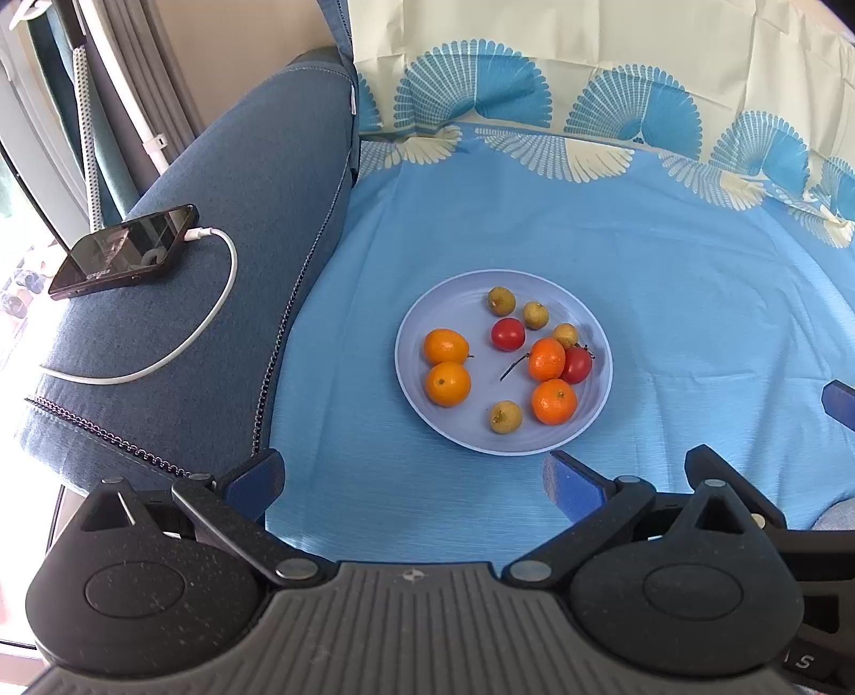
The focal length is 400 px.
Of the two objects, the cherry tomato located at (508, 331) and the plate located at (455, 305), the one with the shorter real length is the cherry tomato.
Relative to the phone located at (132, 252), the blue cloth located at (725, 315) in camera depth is farther.
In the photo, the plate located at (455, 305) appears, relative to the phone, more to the right.
